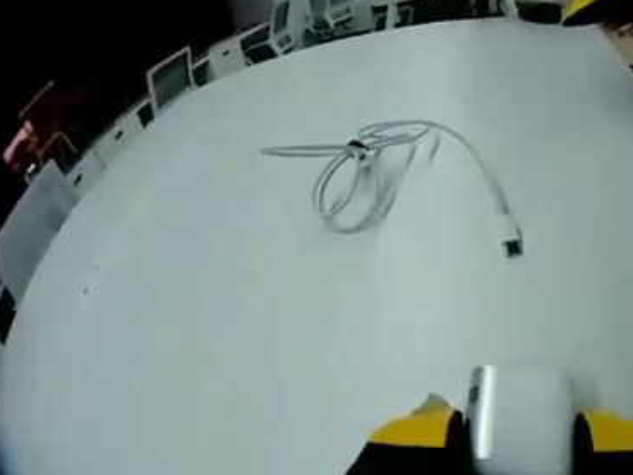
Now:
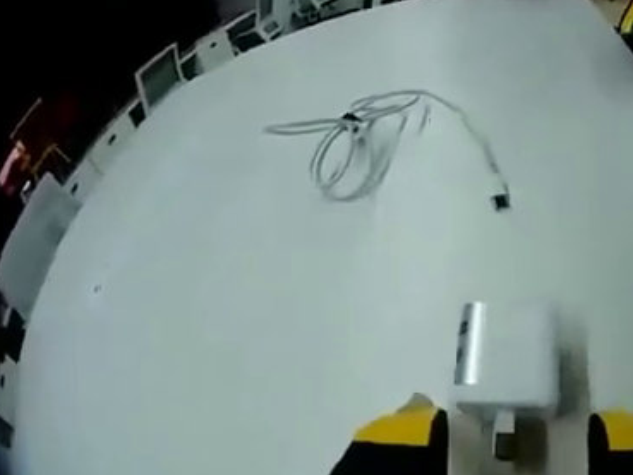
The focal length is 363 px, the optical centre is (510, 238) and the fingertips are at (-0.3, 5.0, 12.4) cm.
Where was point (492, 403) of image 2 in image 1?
out of view
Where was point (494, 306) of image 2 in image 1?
[505, 368]
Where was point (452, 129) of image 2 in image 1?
[462, 164]
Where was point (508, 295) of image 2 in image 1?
[517, 348]
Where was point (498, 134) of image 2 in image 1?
[510, 172]
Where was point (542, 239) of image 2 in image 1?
[552, 286]
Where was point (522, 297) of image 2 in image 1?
[532, 352]
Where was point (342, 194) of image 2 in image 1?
[344, 225]
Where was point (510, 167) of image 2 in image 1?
[522, 207]
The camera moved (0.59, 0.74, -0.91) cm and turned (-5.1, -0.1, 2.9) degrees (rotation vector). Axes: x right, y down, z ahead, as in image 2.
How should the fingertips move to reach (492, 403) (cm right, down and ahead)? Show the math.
Same point in image 1: out of view, so can't triangulate
Depth ≈ 10.9 cm
Right of the camera ≈ -0.6 cm
Down from the camera ≈ 5.3 cm
Offset = (right, down, depth) − fingertips = (-0.6, 5.3, 10.9) − (-0.3, 5.0, 12.4) = (-0.3, 0.3, -1.5) cm
Between the fingers? yes
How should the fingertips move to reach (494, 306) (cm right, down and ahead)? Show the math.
Same point in image 1: (505, 368)
Lens distortion: too large to triangulate
Depth ≈ 13.1 cm
Right of the camera = (x − centre x) × depth / focal length = (494 − 510) × 13.1 / 363 = -0.6 cm
Down from the camera = (y − centre y) × depth / focal length = (306 − 238) × 13.1 / 363 = 2.5 cm
Offset = (right, down, depth) − fingertips = (-0.6, 2.5, 13.1) − (-0.3, 5.0, 12.4) = (-0.3, -2.5, 0.7) cm
Between the fingers? no
